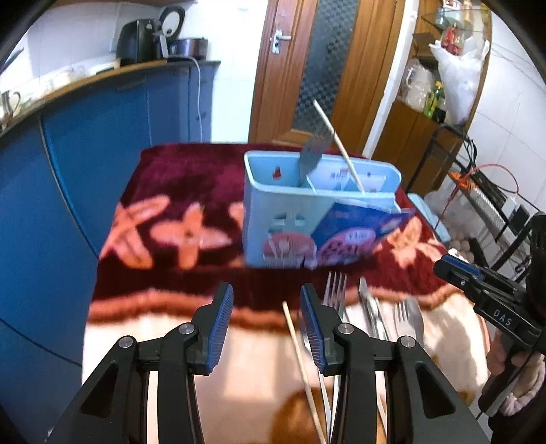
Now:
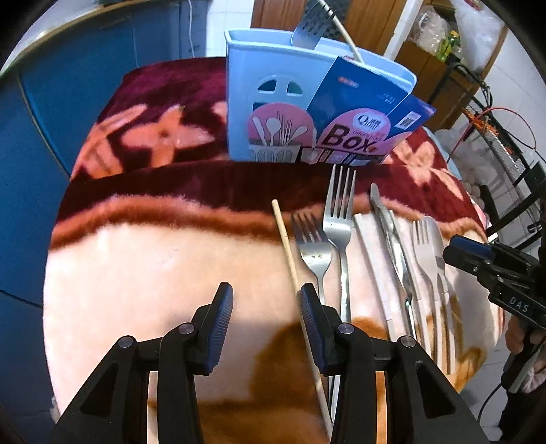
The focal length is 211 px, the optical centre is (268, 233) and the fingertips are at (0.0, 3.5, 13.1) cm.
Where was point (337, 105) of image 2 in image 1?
[333, 227]
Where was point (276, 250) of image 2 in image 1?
[286, 340]
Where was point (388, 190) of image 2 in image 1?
[375, 280]
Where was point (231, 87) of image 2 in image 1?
[252, 218]
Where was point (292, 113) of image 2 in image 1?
[298, 237]
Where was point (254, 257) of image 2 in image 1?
[270, 347]
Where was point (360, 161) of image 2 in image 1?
[352, 259]
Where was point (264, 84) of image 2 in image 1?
[277, 215]
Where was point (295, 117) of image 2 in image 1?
[300, 240]
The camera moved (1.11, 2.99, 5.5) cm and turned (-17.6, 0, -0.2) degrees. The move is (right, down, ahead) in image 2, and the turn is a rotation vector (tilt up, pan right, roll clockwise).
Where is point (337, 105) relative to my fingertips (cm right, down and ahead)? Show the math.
In image 1: (333, 227)
Lens distortion: too large to triangulate
Estimated depth ≈ 12.0 cm
Right of the camera ≈ 4.7 cm
Down from the camera ≈ -8.9 cm
Offset = (right, down, depth) − fingertips = (4.7, -8.9, 12.0) − (0.0, 3.5, 13.1) = (4.7, -12.4, -1.1) cm
Is that point where the fingertips would close? no
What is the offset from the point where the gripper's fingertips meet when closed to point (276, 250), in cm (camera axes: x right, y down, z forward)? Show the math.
In image 1: (286, 340)
Lens distortion: too large to triangulate
Estimated depth ≈ 14.5 cm
Right of the camera = (x − centre x) × depth ÷ focal length = (276 − 268) × 14.5 ÷ 211 = 0.5 cm
Down from the camera = (y − centre y) × depth ÷ focal length = (250 − 233) × 14.5 ÷ 211 = 1.2 cm
Offset = (right, down, depth) − fingertips = (0.5, 1.2, 14.5) − (0.0, 3.5, 13.1) = (0.5, -2.3, 1.4) cm
Is that point where the fingertips would close? no
